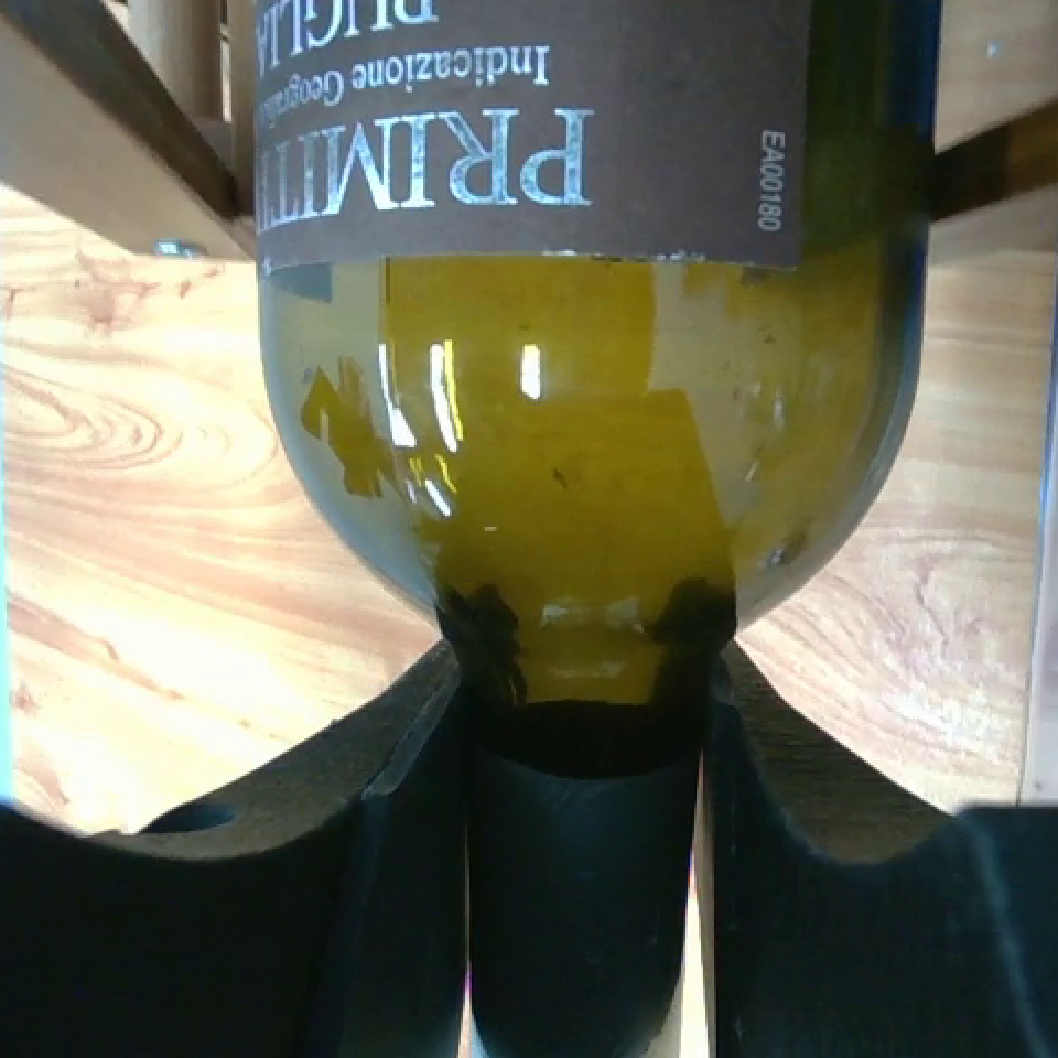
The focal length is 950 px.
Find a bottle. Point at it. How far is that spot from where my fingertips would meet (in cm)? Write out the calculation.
Where the fingertips would meet: at (592, 648), depth ≈ 14.9 cm
Bottle: at (589, 221), depth ≈ 8.7 cm
Ahead = object depth - fingertip depth = 8.7 - 14.9 = -6.2 cm
Right of the fingertips ≈ 0.2 cm
Down from the fingertips ≈ -4.7 cm
Straight-line distance = √(ahead² + right² + down²) = √((-6.2)² + 0.2² + (-4.7)²) = 7.8 cm
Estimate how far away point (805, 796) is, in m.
0.081
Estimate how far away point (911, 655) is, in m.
0.250
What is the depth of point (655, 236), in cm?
8.8
